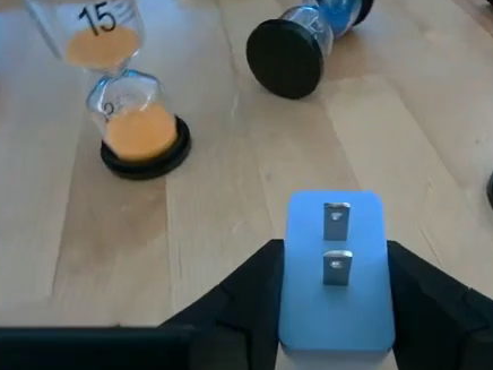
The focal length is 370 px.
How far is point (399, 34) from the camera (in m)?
0.271
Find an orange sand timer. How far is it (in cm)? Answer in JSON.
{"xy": [86, 17], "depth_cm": 12.7}
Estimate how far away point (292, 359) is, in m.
0.091
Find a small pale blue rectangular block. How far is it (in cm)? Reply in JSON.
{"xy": [335, 318], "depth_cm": 8.5}
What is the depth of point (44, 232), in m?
0.167
